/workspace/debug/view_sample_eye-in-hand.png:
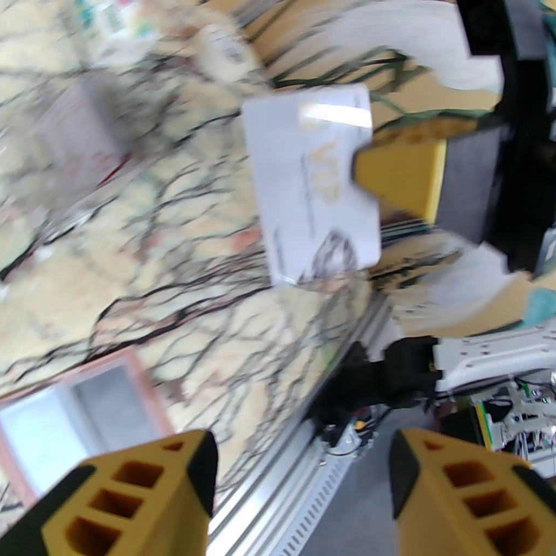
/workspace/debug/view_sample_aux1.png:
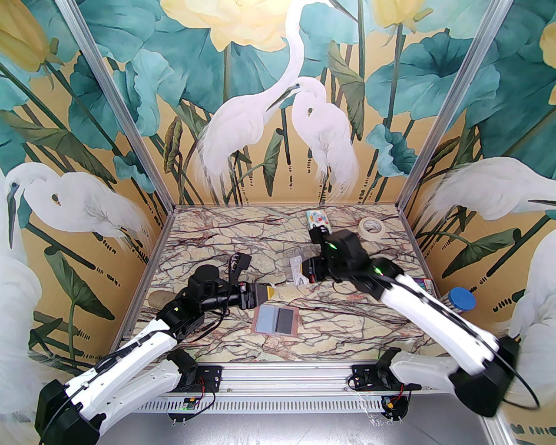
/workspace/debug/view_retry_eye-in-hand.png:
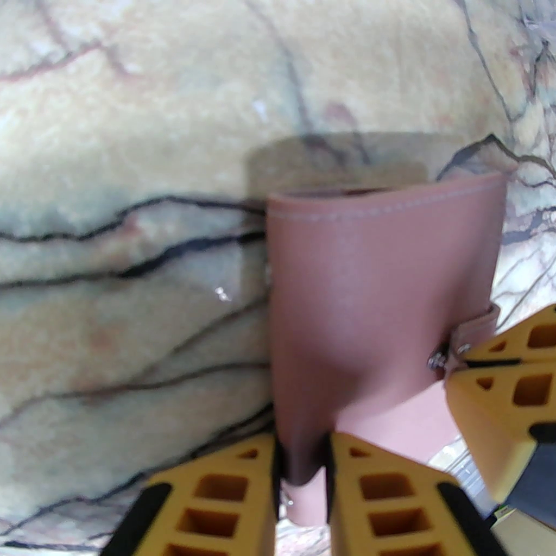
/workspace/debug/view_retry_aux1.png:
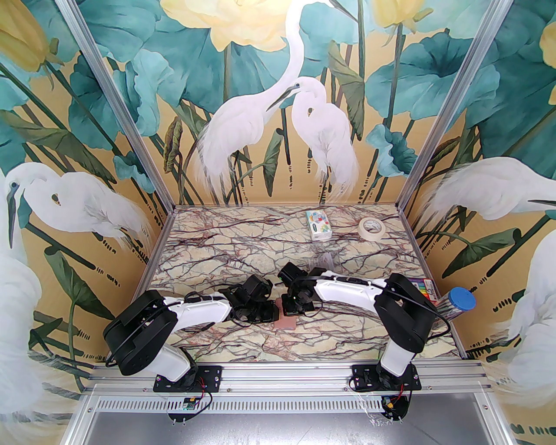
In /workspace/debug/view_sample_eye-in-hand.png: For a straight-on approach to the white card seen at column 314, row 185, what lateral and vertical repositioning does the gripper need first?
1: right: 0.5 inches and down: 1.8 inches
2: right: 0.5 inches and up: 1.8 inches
2: right: 0.5 inches and up: 1.8 inches
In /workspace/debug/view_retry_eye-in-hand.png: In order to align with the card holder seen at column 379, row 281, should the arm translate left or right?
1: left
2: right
2: right
